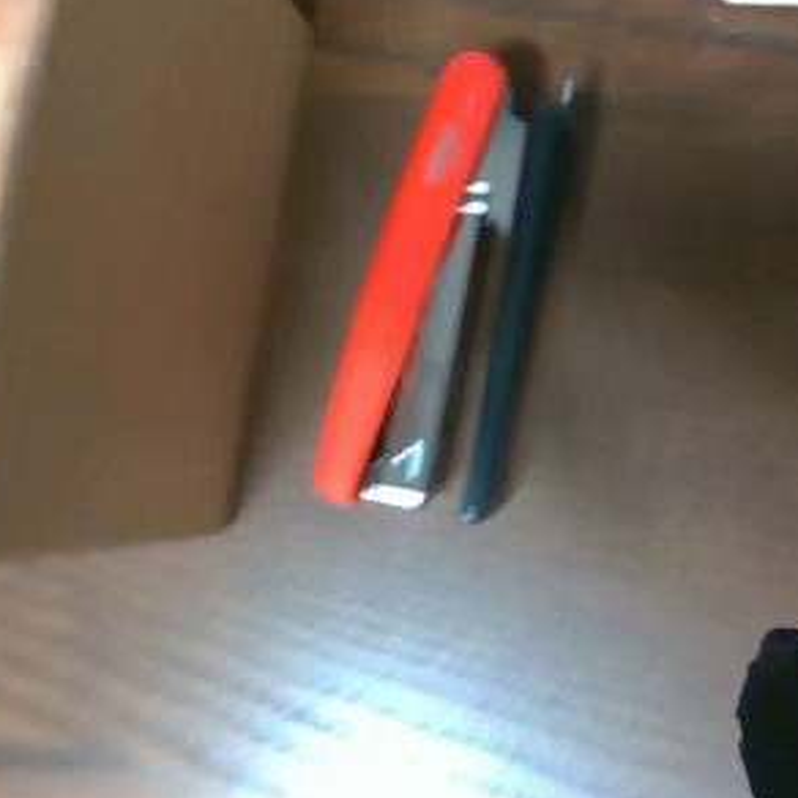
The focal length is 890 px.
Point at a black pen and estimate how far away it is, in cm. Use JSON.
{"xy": [553, 124], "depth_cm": 19.5}
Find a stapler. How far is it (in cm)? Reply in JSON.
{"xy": [403, 367], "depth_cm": 19.5}
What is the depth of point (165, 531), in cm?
19.7
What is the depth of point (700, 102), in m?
0.193
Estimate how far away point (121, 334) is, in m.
0.169
